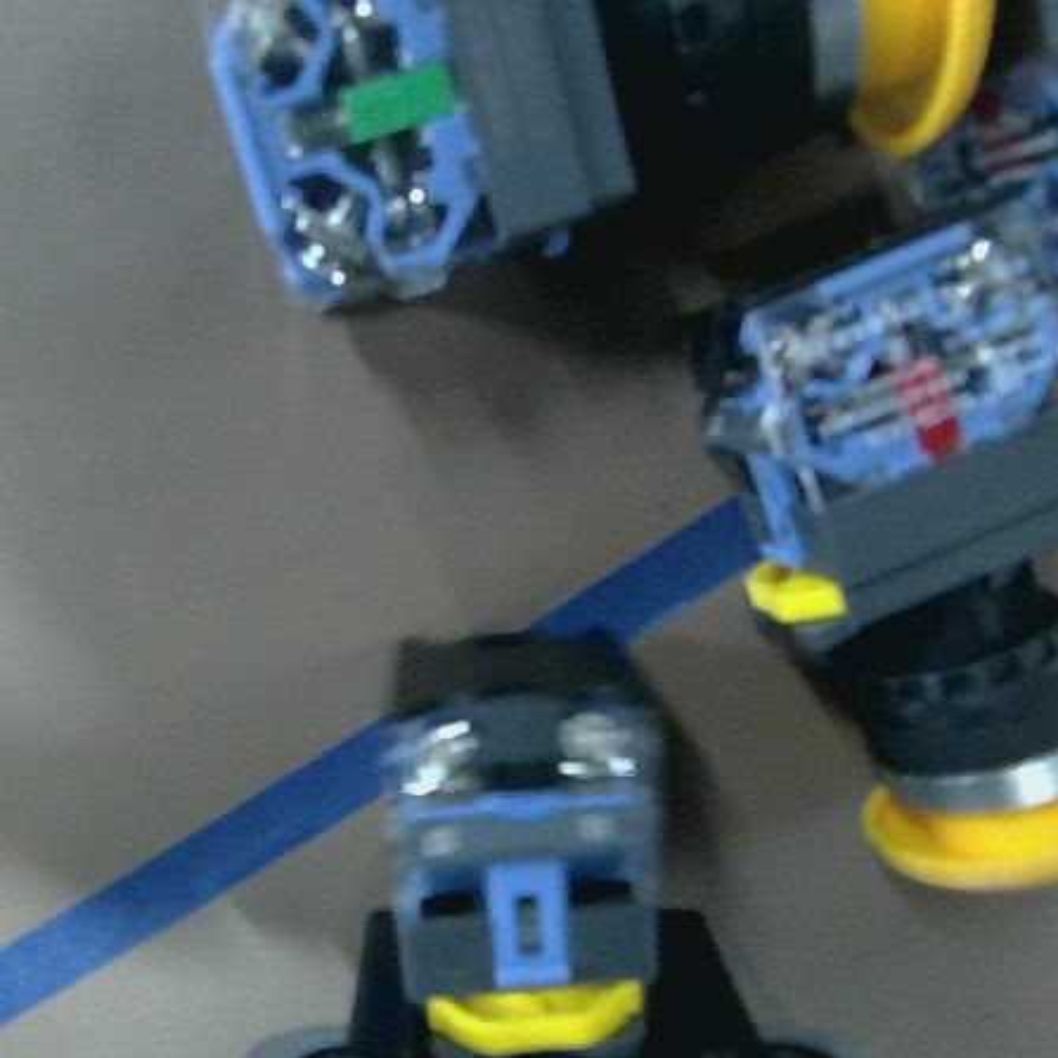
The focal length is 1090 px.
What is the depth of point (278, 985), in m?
0.160
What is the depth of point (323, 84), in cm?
11.0
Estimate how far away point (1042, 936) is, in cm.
16.9
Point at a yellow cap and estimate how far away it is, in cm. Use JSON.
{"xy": [924, 46], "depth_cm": 11.0}
